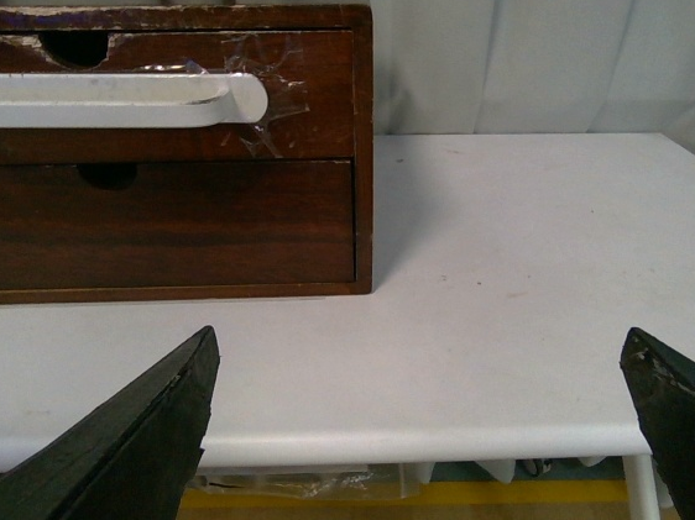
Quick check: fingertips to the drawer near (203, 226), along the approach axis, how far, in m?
About 0.227 metres.

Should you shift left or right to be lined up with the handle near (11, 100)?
Left.

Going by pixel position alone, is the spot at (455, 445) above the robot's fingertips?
No.

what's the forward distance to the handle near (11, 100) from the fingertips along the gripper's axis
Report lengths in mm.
About 210 millimetres.

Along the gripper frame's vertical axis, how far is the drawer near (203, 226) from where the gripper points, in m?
Down 0.104 metres.

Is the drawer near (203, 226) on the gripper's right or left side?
Left.

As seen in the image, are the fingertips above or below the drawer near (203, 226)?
Below.

